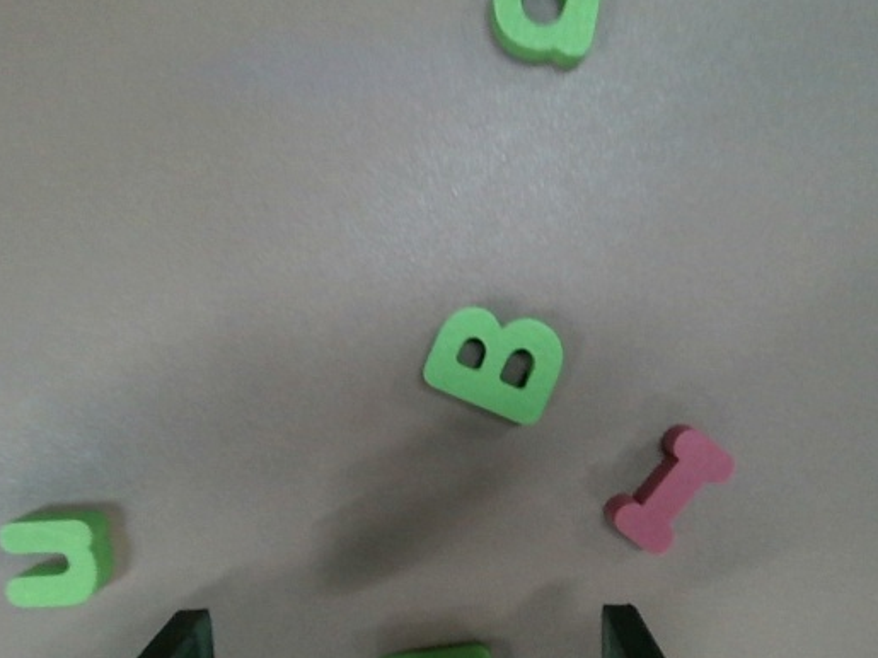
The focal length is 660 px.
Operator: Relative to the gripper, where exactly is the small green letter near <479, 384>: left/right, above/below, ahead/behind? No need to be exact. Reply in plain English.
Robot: Getting the fingertips onto the small green letter near <479, 384> requires moving 18 mm to the right, 58 mm up and 4 mm forward.
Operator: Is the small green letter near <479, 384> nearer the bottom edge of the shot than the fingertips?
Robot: No.
